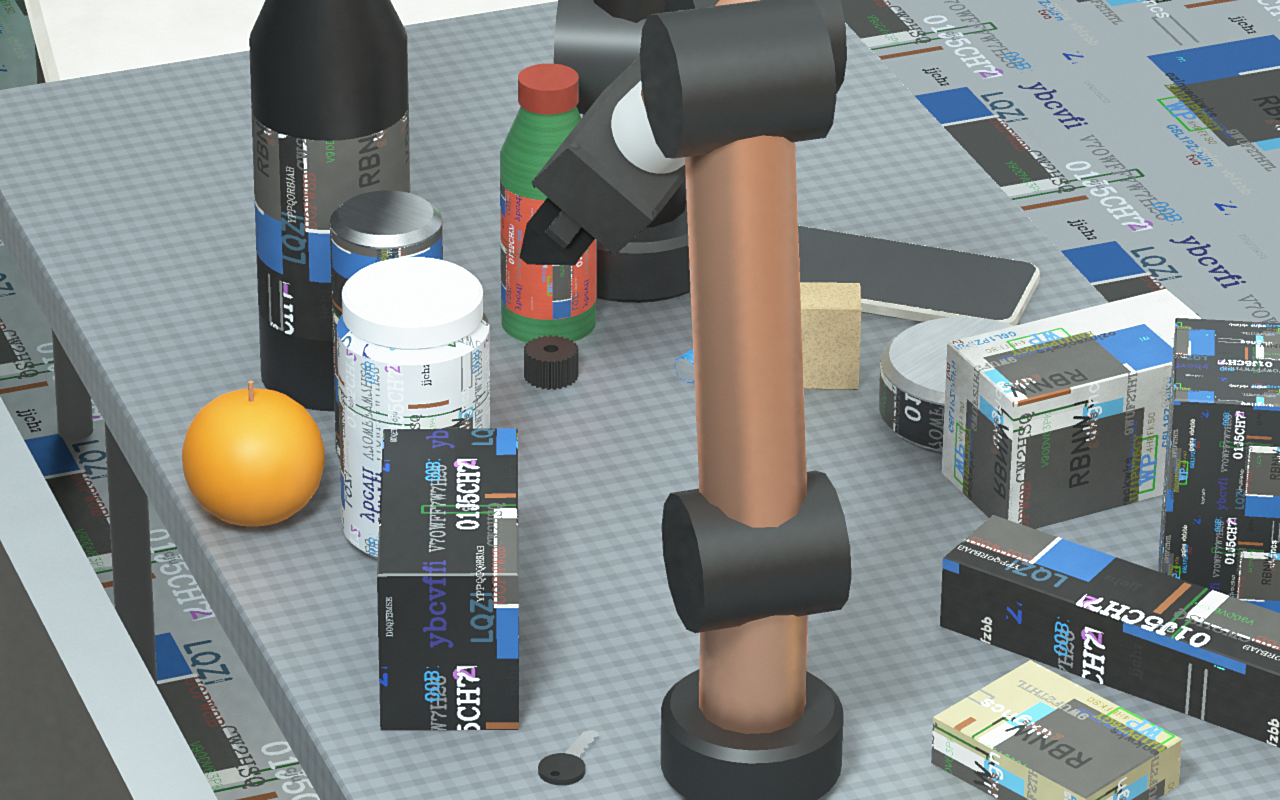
Measure the straight-line distance from the box at pixel x=1053, y=742 to the phone at pixel x=918, y=277. Round it. Tell me briefly. Answer: Looks like 45 cm.
Could you estimate how much farther the surface at x=1069, y=252 is from the camera than the gear at pixel x=551, y=362? Round it. Tell me briefly. Answer: Depth difference is 175 cm.
Is the phone at pixel x=918, y=277 or the surface at x=1004, y=699 the nearer one? Tell me briefly. Answer: Should be the surface at x=1004, y=699.
